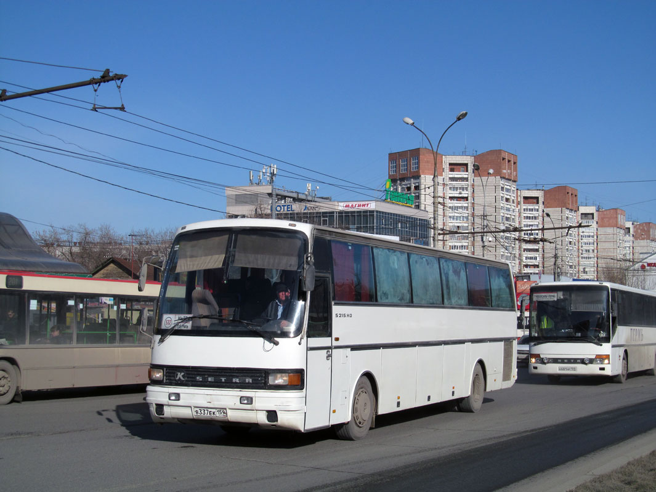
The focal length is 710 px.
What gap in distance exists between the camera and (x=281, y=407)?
8.87 meters

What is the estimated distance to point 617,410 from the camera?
1586cm

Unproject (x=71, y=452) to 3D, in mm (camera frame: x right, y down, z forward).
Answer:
(-3344, 2692, 9312)

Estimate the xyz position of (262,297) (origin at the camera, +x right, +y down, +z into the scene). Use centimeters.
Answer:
(-85, 67, 925)

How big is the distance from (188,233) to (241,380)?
2309mm

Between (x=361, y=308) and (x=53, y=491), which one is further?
(x=361, y=308)

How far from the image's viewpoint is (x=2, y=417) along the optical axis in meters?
13.1

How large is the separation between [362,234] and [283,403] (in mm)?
3340

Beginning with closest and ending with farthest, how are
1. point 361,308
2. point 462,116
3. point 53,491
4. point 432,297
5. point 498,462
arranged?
point 53,491
point 498,462
point 361,308
point 432,297
point 462,116

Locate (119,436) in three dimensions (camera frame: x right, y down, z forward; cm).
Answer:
(-316, 289, 1082)

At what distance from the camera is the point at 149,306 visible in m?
18.9

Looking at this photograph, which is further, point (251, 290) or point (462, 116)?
point (462, 116)

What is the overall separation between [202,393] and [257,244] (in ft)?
6.80

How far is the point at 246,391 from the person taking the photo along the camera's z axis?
29.4ft

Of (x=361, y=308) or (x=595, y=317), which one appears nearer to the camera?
(x=361, y=308)

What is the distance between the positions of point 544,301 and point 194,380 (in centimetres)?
1650

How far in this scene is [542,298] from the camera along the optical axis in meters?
23.2

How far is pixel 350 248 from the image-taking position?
1084cm

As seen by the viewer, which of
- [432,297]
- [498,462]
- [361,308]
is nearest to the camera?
[498,462]

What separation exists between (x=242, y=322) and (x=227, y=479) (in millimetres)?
2099

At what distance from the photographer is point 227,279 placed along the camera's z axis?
9.39 meters

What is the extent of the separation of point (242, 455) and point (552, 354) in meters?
15.8

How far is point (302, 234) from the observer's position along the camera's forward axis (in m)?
9.62
